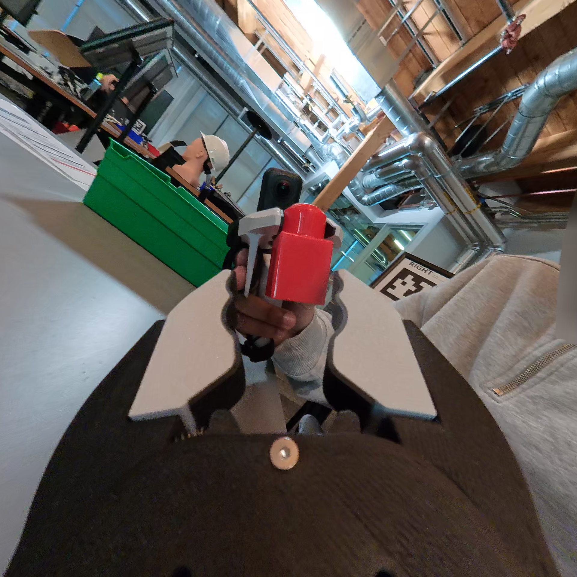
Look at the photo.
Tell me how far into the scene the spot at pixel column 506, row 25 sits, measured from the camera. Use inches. 67.3in
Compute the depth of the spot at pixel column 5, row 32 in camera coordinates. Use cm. 328.3cm
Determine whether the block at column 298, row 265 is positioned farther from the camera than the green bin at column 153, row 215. no
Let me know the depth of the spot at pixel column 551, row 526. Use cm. 18.8cm
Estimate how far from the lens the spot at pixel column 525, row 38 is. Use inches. 78.2in
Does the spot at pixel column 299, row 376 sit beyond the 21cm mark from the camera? yes
